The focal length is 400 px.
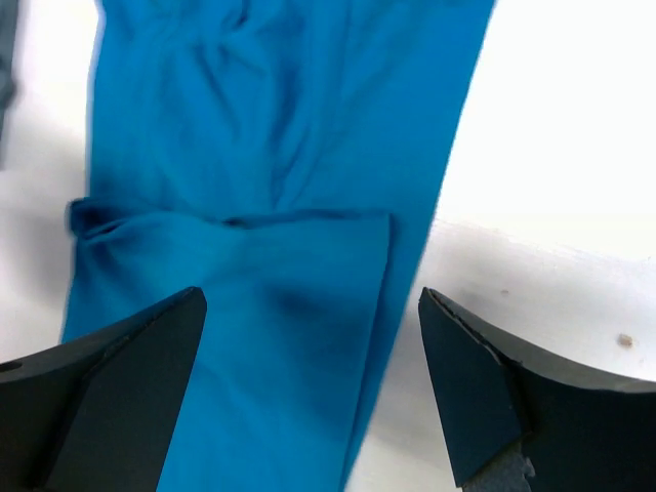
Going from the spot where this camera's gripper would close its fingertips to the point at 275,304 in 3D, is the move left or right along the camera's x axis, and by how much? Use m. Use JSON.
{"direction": "left", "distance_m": 0.025}

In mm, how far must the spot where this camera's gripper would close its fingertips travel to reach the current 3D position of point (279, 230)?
88

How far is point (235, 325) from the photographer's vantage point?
24.4 centimetres

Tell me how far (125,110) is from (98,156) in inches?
1.50

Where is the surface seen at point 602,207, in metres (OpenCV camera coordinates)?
(0.125, -0.020, 0.182)

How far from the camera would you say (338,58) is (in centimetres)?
20.9

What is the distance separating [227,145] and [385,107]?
93mm

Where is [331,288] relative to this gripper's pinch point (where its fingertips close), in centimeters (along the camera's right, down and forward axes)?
(0.8, 0.4, 7.3)

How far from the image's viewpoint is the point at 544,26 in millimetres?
183

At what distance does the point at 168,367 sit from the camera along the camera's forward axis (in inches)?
4.55

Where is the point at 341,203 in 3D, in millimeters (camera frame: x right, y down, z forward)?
(7, -26, 218)

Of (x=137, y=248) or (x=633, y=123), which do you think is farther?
(x=137, y=248)

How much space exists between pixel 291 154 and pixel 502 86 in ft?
0.367

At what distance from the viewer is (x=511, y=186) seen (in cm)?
19.3

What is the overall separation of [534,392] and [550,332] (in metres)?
0.146

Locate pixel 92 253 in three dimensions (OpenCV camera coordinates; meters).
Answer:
(-0.158, 0.001, 0.267)

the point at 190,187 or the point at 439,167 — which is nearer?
the point at 439,167

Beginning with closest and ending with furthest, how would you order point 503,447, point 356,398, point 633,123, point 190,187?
point 503,447, point 633,123, point 356,398, point 190,187

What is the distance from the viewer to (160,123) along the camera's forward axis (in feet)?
0.830

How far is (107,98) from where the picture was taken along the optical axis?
0.266 metres

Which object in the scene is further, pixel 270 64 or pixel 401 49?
pixel 270 64

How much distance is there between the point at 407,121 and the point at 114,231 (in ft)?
0.638

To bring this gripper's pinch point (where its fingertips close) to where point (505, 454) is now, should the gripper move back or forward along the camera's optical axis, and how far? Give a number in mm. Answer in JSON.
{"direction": "back", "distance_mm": 71}

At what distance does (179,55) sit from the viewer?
0.788 feet

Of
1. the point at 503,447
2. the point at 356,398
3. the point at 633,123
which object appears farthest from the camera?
the point at 356,398

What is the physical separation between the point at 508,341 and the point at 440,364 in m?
0.035

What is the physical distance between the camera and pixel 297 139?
0.222 metres
